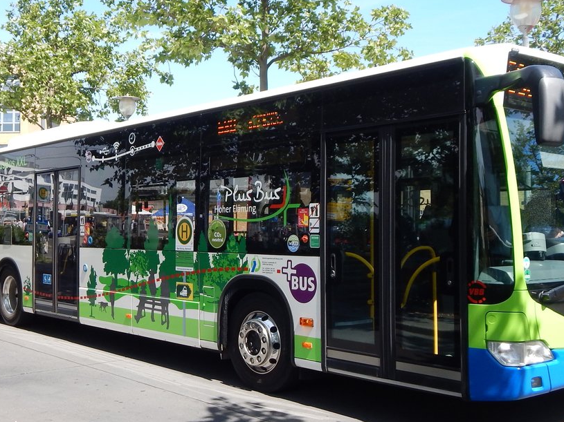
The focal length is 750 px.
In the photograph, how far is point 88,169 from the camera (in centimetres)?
1031

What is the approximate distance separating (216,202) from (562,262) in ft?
11.9

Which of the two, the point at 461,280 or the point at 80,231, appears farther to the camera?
the point at 80,231

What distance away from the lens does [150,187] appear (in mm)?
9096

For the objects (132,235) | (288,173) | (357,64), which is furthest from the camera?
(357,64)

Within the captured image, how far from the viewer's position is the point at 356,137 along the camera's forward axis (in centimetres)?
677

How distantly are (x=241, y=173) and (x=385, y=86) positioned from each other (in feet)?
6.48

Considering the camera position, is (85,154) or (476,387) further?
(85,154)

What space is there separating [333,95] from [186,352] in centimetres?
491

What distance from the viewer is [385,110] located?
6.50 metres

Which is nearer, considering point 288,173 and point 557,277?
point 557,277

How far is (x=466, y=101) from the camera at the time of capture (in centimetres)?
588

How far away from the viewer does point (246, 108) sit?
7870 mm

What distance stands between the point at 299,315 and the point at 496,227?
2.22 metres

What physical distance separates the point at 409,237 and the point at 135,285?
4.24 metres

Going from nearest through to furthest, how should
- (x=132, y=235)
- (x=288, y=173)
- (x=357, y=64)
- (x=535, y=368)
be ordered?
1. (x=535, y=368)
2. (x=288, y=173)
3. (x=132, y=235)
4. (x=357, y=64)

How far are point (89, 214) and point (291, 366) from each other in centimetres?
423

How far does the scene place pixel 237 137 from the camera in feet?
26.1

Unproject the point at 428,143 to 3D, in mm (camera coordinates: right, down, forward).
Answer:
(1183, -550, 6182)

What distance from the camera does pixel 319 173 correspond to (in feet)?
23.1

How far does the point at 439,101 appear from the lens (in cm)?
607

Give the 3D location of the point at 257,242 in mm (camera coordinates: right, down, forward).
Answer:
(-246, 316, 7613)

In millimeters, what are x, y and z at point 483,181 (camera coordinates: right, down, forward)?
(1516, -218, 5752)
